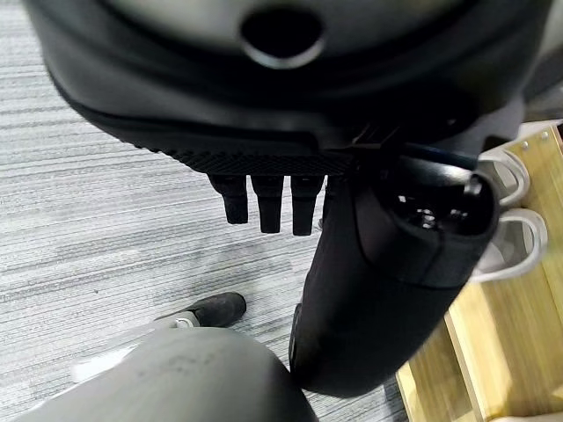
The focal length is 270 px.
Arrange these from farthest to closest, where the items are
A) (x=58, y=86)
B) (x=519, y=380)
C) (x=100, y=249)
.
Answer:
1. (x=100, y=249)
2. (x=519, y=380)
3. (x=58, y=86)

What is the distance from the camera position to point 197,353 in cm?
8.3

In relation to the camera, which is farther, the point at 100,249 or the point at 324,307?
the point at 100,249

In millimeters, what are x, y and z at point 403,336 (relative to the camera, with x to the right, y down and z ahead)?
(24, 25, 59)

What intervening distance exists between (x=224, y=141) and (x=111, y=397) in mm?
66

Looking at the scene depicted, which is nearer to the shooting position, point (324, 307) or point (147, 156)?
point (324, 307)

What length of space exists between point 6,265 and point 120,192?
22.9cm

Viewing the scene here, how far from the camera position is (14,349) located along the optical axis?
46.3cm

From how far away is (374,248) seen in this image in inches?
2.00

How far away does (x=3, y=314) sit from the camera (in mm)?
466

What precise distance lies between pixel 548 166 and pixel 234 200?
502 millimetres

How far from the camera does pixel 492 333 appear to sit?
1.244 feet

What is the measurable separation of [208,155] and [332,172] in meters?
0.039

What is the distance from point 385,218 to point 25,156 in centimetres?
70.4

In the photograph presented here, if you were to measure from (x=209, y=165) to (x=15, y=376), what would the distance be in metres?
0.667

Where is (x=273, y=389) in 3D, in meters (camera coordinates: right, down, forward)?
(-0.006, 0.050, 0.079)

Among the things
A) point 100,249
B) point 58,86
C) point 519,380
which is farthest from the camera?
point 100,249

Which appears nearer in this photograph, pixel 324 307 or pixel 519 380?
pixel 324 307

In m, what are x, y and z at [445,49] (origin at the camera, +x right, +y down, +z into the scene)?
(0.023, -0.026, 0.041)

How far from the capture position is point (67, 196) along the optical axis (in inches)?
19.99

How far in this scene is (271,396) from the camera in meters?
0.076

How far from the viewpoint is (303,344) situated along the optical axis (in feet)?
0.255

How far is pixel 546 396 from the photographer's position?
37.5 centimetres
